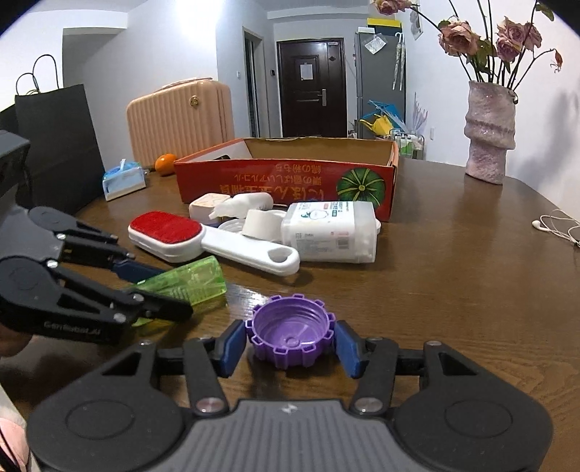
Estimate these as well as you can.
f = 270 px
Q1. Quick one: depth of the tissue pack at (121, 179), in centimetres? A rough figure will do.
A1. 50 cm.

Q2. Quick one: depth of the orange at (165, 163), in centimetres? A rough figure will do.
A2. 60 cm.

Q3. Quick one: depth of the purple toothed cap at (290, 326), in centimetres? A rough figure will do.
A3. 15 cm.

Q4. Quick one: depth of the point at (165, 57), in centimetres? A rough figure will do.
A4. 220 cm.

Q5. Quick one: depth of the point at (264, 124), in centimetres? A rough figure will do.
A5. 385 cm.

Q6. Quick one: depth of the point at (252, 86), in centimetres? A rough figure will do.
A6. 325 cm.

